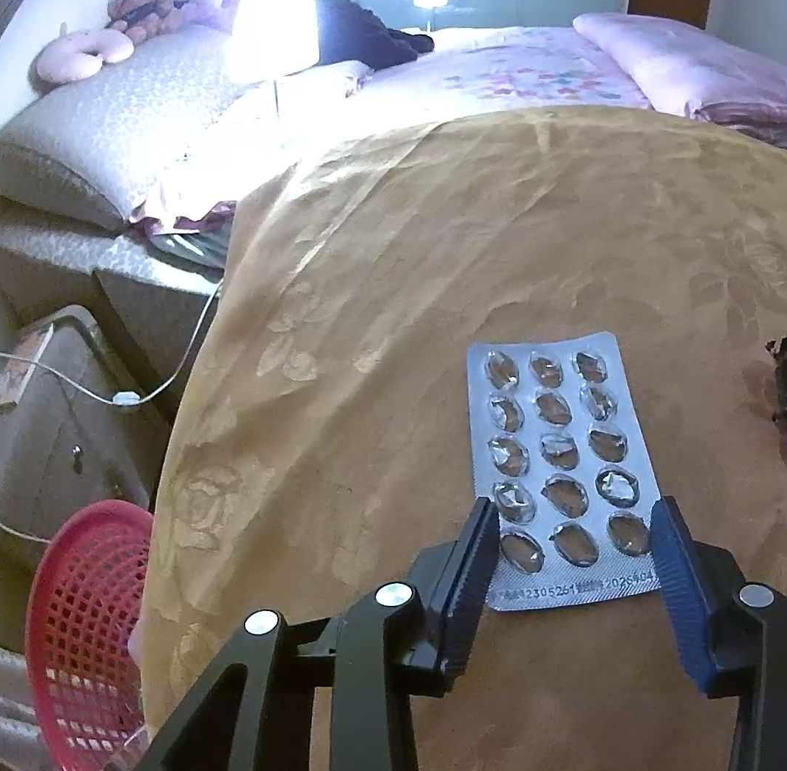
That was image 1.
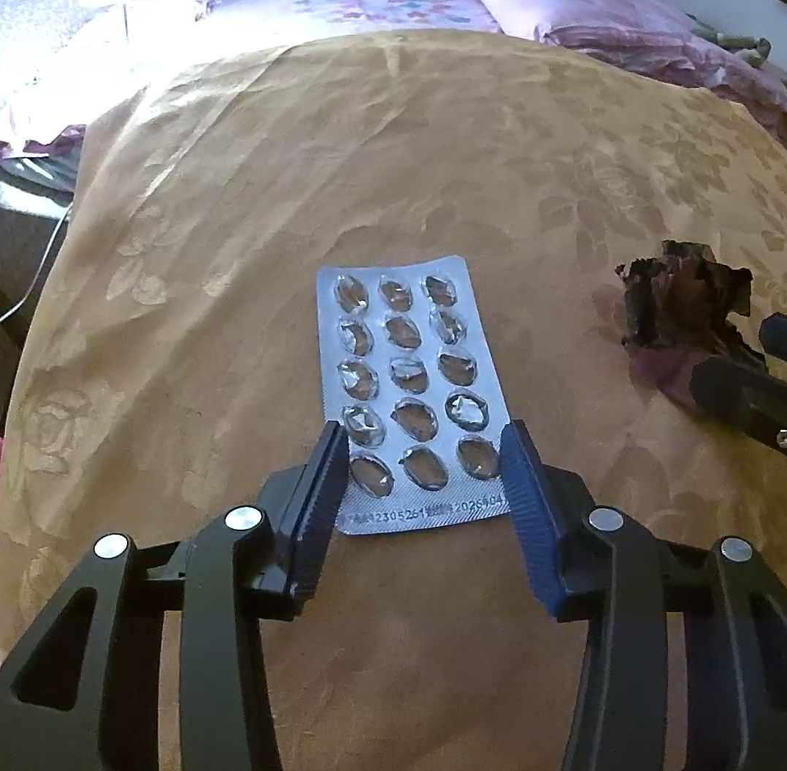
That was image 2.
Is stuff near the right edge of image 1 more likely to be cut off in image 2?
No

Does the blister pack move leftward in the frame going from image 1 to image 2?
Yes

